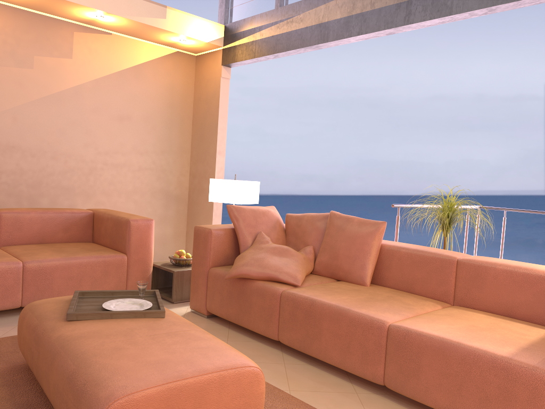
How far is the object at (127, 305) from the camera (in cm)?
236.2
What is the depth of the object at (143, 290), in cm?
255.4
